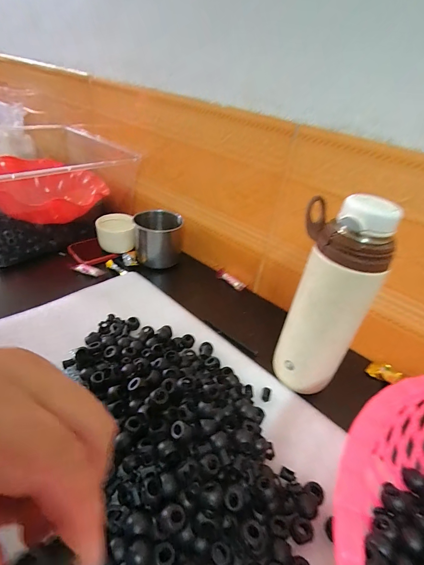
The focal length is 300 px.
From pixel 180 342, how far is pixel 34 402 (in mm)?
267

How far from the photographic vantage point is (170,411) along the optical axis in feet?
0.892

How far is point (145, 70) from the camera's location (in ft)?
2.110

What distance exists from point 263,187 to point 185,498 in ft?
1.204

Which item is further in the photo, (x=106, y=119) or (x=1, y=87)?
(x=1, y=87)

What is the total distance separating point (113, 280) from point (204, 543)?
1.124 ft

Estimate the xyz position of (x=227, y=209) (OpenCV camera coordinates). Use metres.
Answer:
(0.024, -0.117, 0.483)

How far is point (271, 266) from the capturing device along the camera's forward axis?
0.464 m

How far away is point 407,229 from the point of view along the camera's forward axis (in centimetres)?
33.0

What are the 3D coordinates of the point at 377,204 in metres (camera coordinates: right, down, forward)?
(0.136, -0.063, 0.247)

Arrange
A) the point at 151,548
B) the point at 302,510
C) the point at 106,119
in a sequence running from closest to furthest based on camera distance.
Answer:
the point at 151,548 → the point at 302,510 → the point at 106,119

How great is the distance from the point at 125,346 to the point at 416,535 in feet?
0.976

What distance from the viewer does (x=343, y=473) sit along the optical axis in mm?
179

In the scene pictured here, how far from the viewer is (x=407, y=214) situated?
12.77 inches

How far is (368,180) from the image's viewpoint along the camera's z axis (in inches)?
13.48

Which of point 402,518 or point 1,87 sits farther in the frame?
point 1,87

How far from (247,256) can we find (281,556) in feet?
1.194

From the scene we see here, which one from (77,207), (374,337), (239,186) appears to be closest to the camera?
(374,337)

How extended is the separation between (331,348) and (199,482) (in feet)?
0.581

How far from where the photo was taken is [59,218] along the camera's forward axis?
0.555 m

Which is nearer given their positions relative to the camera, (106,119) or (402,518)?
(402,518)

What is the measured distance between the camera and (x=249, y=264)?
494 mm

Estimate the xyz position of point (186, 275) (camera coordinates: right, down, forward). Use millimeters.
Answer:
(-44, -13, 535)
